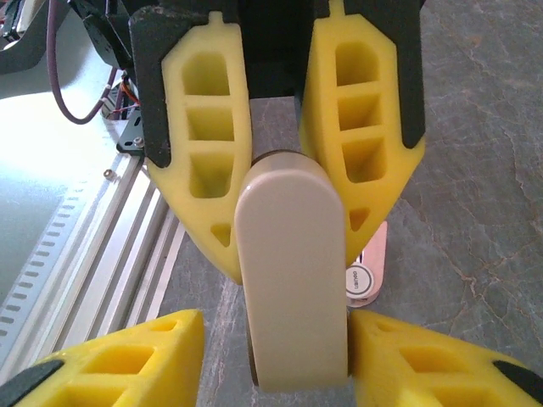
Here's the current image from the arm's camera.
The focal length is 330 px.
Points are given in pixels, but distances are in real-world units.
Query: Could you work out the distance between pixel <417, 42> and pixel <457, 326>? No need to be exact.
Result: distance from pixel <417, 42> to pixel <457, 326> is roughly 211 mm
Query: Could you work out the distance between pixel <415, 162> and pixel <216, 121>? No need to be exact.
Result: distance from pixel <415, 162> to pixel <216, 121> is roughly 51 mm
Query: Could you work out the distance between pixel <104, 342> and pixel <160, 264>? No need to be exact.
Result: distance from pixel <104, 342> to pixel <160, 264> is roughly 241 mm
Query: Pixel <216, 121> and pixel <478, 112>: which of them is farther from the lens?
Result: Between pixel <216, 121> and pixel <478, 112>, the greater distance from the camera belongs to pixel <478, 112>.
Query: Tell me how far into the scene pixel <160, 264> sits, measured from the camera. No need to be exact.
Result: Pixel <160, 264> appears at a camera distance of 300 mm.
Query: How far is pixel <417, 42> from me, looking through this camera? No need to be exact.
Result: The estimated depth of pixel <417, 42> from the camera is 81 mm.
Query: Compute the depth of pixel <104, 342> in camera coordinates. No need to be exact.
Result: Relative to the camera, pixel <104, 342> sits at a depth of 71 mm.
